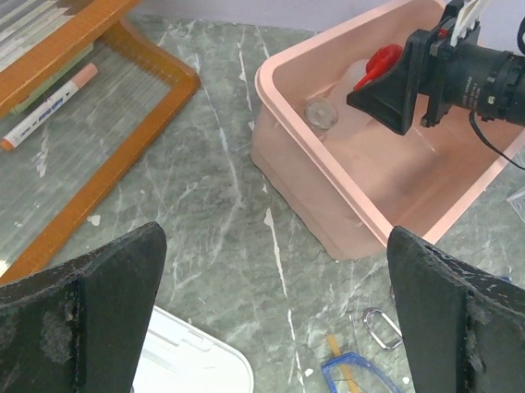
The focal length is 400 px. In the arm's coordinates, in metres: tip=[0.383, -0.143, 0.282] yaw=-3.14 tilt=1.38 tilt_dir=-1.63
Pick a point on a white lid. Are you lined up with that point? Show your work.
White lid: pixel (192, 368)
Where the gripper would land if it went straight down: (191, 326)
Error right in the image ≈ 0.005 m
Error up in the image ≈ -0.036 m
Image right, in the arm's axes = (cos(yaw), sin(yaw)) = (cos(-3.14), sin(-3.14)) = (-1.000, -0.002)
Image up, in the arm's axes = (-sin(yaw), cos(yaw)) = (0.002, -1.000)
Move = error right * image right + error up * image up = 0.005 * (-1.000, -0.002) + (-0.036) * (0.002, -1.000) = (-0.005, 0.036) m
New position = tip + move = (0.383, -0.143) + (-0.005, 0.036) = (0.378, -0.107) m
Length of the move = sqrt((-0.005)^2 + 0.036^2) = 0.036 m
Lined up (within 0.02 m)? 0.036 >= 0.02, so no
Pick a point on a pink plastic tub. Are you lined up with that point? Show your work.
Pink plastic tub: pixel (383, 178)
Where the gripper would land if it went straight down: (191, 326)
Error right in the image ≈ 0.220 m
Error up in the image ≈ 0.198 m
Image right, in the arm's axes = (cos(yaw), sin(yaw)) = (cos(-3.14), sin(-3.14)) = (-1.000, -0.002)
Image up, in the arm's axes = (-sin(yaw), cos(yaw)) = (0.002, -1.000)
Move = error right * image right + error up * image up = 0.220 * (-1.000, -0.002) + 0.198 * (0.002, -1.000) = (-0.220, -0.198) m
New position = tip + move = (0.383, -0.143) + (-0.220, -0.198) = (0.163, -0.341) m
Length of the move = sqrt((-0.220)^2 + (-0.198)^2) = 0.296 m
Lined up (within 0.02 m)? 0.296 >= 0.02, so no
